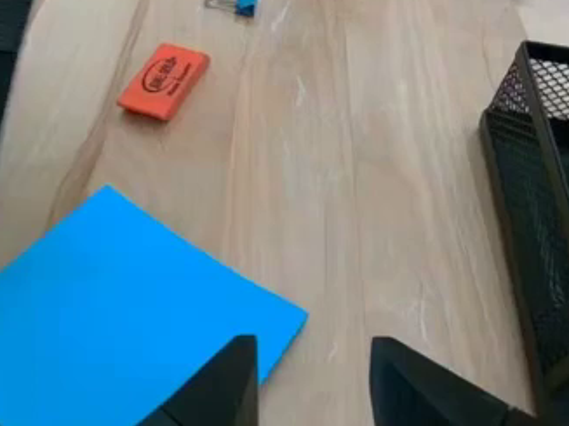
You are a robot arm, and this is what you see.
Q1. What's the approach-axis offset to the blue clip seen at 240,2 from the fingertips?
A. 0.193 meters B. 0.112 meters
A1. A.

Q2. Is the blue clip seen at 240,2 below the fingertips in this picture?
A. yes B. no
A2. B.

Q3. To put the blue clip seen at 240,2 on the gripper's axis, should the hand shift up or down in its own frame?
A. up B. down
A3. A.

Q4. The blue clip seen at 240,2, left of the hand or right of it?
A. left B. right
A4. A.

